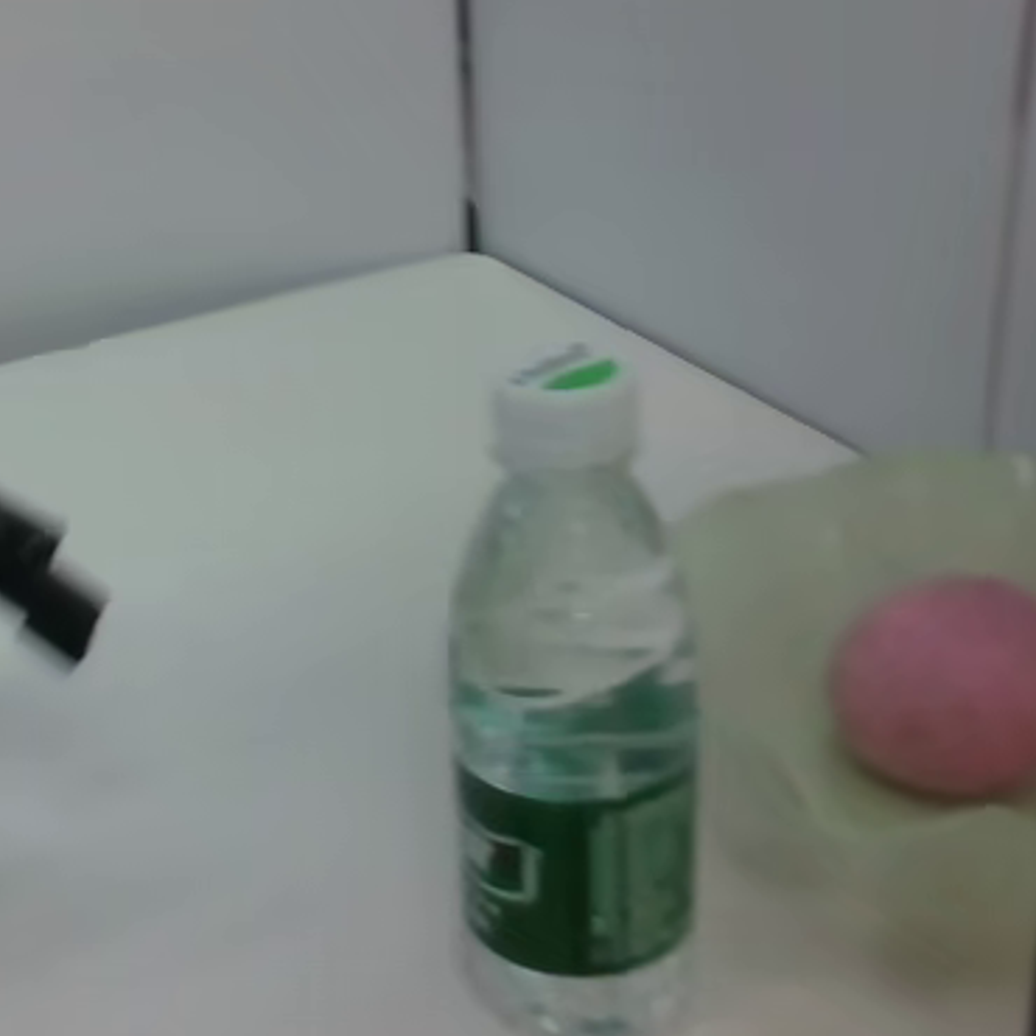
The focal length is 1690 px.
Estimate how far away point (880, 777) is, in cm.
50.4
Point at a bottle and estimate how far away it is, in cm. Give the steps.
Position in the image: (572, 709)
Edge pixels: (449, 698), (695, 698)
Span in the image = 695 − 449 = 246 px
Real span ≈ 5.7 cm
Depth = focal length × real span / span in the image = 1690 × 5.7 / 246 = 39.2 cm
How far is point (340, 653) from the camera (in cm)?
61.3
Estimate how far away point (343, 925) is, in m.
0.484
